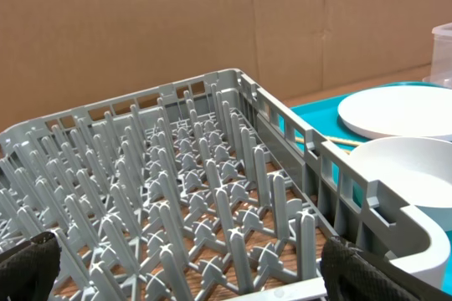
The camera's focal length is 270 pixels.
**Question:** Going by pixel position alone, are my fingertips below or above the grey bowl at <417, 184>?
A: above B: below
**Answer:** B

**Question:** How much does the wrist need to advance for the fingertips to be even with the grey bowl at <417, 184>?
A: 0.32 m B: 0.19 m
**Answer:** B

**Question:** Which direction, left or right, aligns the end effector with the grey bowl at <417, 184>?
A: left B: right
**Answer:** B

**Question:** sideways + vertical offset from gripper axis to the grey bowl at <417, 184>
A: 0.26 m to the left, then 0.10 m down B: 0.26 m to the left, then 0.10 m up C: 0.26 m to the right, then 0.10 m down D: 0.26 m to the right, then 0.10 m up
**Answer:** C

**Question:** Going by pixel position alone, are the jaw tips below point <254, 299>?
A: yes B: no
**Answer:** B

